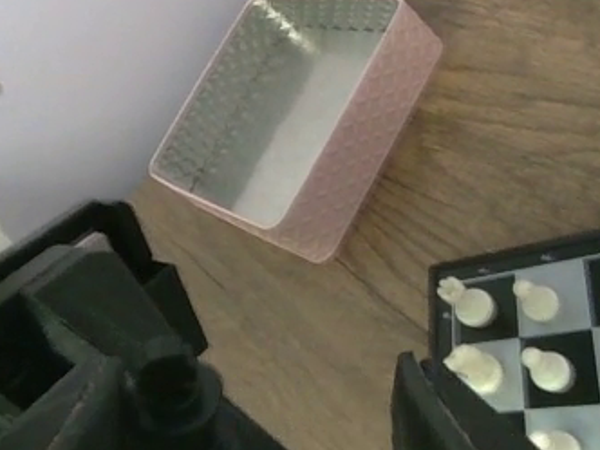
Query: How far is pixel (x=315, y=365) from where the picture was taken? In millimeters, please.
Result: About 420 mm
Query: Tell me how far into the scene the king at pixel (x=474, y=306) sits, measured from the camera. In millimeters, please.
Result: About 341 mm
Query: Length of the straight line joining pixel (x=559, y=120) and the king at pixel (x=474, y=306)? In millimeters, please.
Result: About 118 mm
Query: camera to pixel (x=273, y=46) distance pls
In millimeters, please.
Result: About 574 mm
